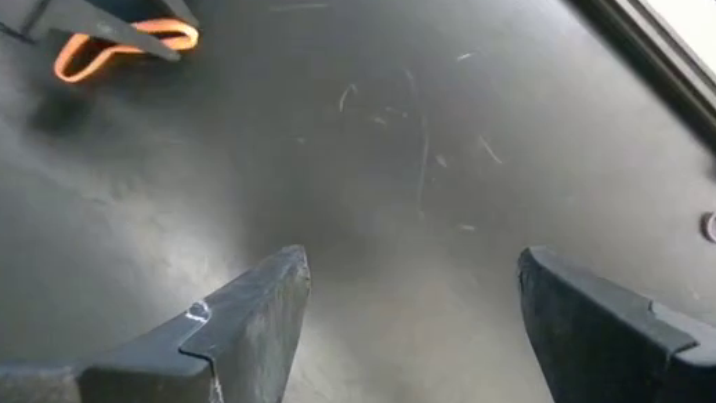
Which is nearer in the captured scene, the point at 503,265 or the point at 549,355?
the point at 549,355

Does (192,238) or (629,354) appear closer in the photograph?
(629,354)

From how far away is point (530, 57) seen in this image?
0.299 m

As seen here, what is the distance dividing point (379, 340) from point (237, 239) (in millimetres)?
104

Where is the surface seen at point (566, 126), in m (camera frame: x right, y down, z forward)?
(0.142, -0.051, 0.300)

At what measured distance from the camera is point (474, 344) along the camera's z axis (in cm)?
28.3

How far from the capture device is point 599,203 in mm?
300

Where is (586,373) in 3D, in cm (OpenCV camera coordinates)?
(4.0, 3.0, 7.6)

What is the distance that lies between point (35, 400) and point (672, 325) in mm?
78

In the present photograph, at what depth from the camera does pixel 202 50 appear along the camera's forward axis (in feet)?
0.894

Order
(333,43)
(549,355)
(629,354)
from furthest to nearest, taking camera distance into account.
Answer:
1. (333,43)
2. (549,355)
3. (629,354)

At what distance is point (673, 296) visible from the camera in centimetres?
30.3

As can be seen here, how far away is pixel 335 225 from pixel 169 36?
14.9 cm

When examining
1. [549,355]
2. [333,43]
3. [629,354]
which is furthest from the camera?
[333,43]

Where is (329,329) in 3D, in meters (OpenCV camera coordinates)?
(-0.016, 0.076, 0.272)

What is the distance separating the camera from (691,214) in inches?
12.13

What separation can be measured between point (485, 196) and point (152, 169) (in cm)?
20.3

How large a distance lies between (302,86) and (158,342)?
0.233m

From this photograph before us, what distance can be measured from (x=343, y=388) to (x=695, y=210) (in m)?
0.274

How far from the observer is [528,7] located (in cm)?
30.1

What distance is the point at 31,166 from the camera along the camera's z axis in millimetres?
257

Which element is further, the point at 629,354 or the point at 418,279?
the point at 418,279

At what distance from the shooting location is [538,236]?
0.293 m
